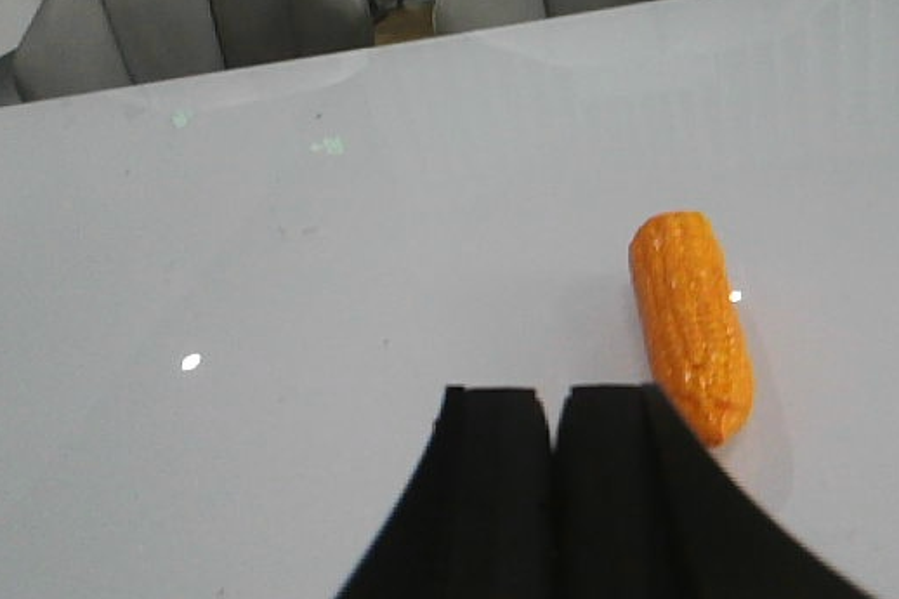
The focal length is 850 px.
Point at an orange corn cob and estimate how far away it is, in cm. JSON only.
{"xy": [696, 351], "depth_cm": 33.3}
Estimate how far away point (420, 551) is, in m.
0.08
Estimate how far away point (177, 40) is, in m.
1.22
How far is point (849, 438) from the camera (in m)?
0.33
